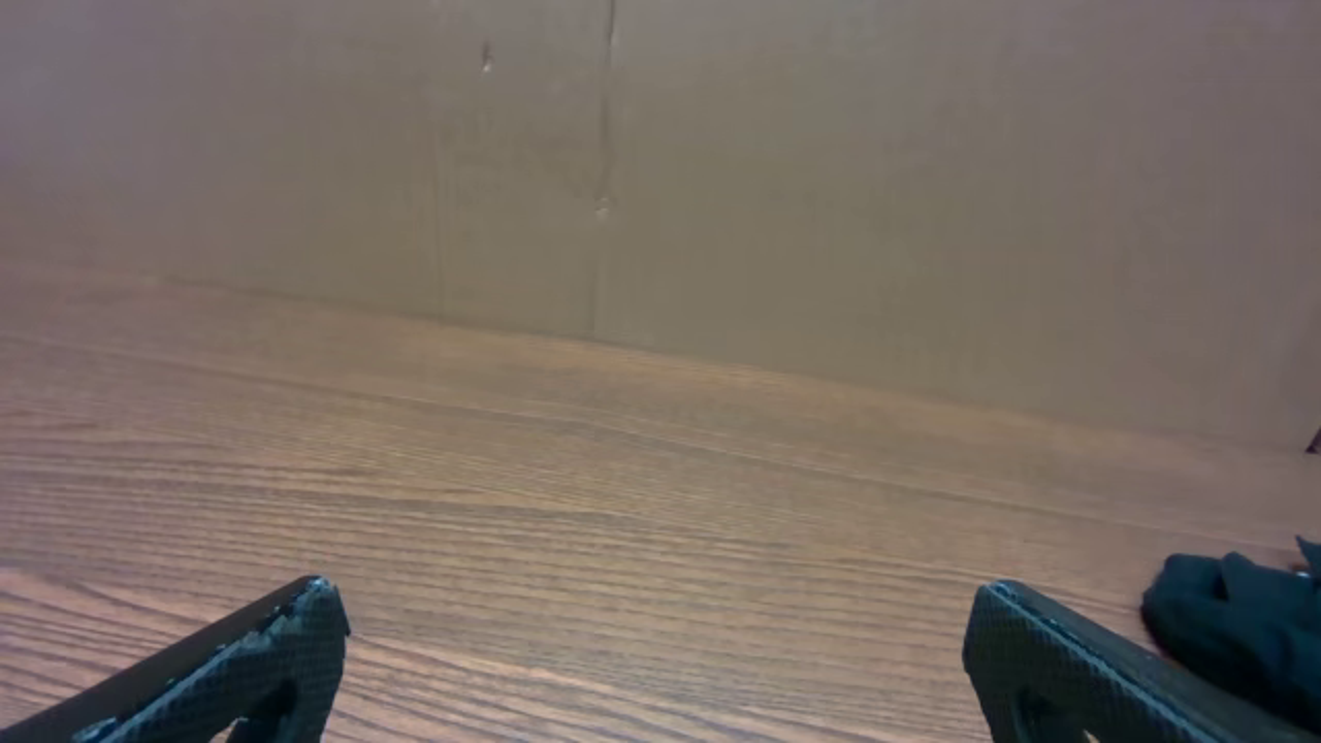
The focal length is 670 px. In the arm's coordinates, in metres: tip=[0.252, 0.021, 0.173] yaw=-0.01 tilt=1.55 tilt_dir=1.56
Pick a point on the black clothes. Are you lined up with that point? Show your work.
Black clothes: at (1235, 616)
Spot straight below the gripper: below the image
Gap right in the image ≈ 0.336 m
Gap up in the image ≈ 0.198 m
Image right, in the arm's axes = (cos(yaw), sin(yaw)) = (cos(-0.01), sin(-0.01)) = (1.000, -0.010)
Image up, in the arm's axes = (-sin(yaw), cos(yaw)) = (0.010, 1.000)
Move = gap right · image right + gap up · image up = 0.336 · (1.000, -0.010) + 0.198 · (0.010, 1.000) = (0.338, 0.195) m
Target = tip + move = (0.252, 0.021) + (0.338, 0.195) = (0.590, 0.216) m
Distance to move = √(0.338² + 0.195²) = 0.390 m
Lined up (within 0.02 m)? 0.390 ≥ 0.02, so no
